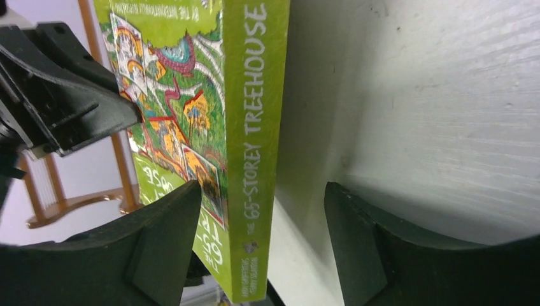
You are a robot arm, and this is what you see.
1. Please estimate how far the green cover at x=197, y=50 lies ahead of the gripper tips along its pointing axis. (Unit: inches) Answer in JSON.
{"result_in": 0.9}
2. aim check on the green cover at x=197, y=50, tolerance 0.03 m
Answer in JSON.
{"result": false}
